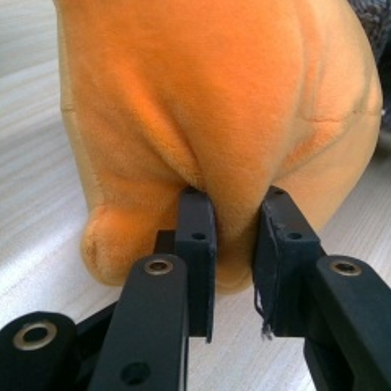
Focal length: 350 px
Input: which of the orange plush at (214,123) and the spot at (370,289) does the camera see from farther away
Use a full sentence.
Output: Of the orange plush at (214,123) and the spot at (370,289), the more distant from the viewpoint is the orange plush at (214,123).
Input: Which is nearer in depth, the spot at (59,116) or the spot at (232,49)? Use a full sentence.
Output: In the comparison between the spot at (59,116) and the spot at (232,49), the closer to the camera is the spot at (232,49).
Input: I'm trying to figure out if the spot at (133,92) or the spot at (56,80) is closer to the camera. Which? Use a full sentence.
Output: The spot at (133,92) and the spot at (56,80) differ in depth, and the closer of them is the spot at (133,92).
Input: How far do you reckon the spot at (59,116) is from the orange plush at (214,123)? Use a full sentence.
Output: Taking depth into account, the spot at (59,116) and the orange plush at (214,123) are 14.5 centimetres apart.
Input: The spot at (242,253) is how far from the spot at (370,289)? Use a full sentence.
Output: As the crow flies, the spot at (370,289) to the spot at (242,253) is 4.1 centimetres.
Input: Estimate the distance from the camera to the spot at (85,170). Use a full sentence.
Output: The spot at (85,170) lies at roughly 10.5 centimetres from the camera.
